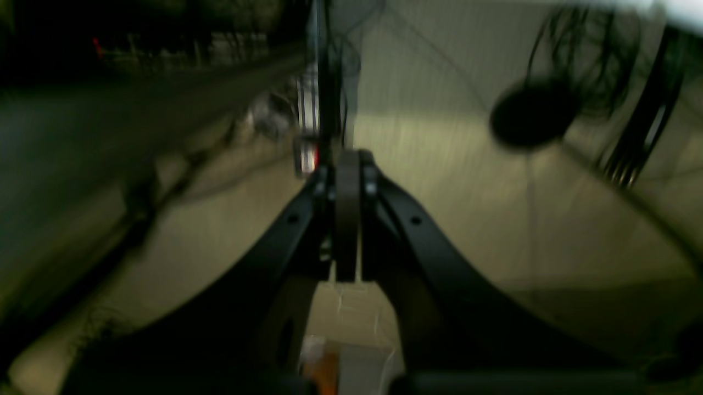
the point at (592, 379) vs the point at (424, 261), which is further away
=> the point at (424, 261)
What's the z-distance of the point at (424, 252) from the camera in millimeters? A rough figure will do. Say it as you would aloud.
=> seventy millimetres
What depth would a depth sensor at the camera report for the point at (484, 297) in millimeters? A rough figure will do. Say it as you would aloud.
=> fifty-nine millimetres
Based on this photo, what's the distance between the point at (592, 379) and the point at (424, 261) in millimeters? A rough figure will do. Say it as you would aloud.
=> thirty-four millimetres
